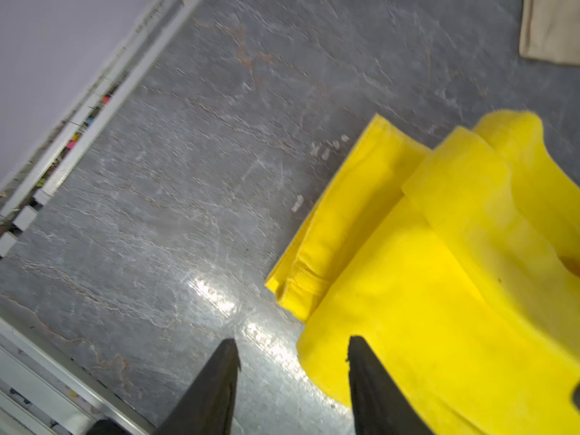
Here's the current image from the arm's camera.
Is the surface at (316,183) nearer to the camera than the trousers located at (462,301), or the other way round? the trousers located at (462,301)
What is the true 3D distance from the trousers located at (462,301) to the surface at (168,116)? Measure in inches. 10.2 inches
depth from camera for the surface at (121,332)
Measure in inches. 8.5 inches
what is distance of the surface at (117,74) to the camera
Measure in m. 0.243 meters
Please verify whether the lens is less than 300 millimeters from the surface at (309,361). yes
